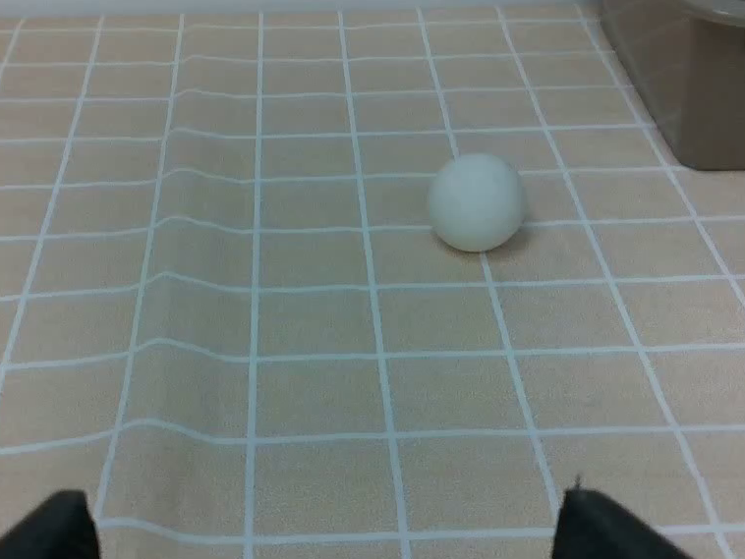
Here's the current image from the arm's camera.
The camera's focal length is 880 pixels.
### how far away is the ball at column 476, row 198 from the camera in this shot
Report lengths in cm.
About 34.8 centimeters.

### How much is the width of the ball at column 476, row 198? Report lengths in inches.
About 1.5 inches.

